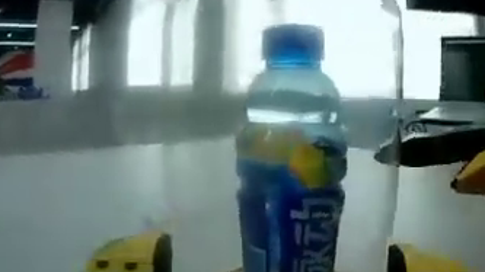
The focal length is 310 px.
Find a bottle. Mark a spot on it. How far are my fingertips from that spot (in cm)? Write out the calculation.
Where the fingertips would meet: pixel (276, 231), depth ~ 12.4 cm
Bottle: pixel (292, 178), depth ~ 16.5 cm
Ahead = object depth - fingertip depth = 16.5 - 12.4 = 4.1 cm
Right of the fingertips ~ 0.7 cm
Down from the fingertips ~ -1.5 cm
Straight-line distance = sqrt(ahead**2 + right**2 + down**2) = sqrt(4.1**2 + 0.7**2 + (-1.5)**2) = 4.4 cm
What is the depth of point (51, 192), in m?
0.47
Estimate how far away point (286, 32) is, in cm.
17.3
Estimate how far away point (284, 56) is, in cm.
17.3
